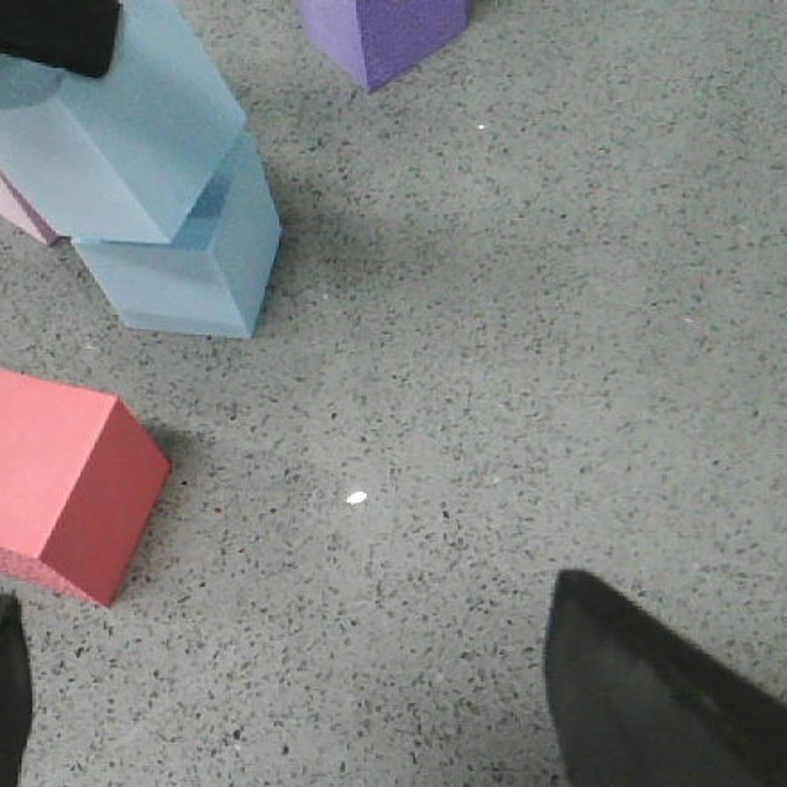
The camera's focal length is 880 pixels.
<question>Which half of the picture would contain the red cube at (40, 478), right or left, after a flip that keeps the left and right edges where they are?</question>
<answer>left</answer>
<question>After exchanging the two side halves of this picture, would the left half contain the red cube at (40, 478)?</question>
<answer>no</answer>
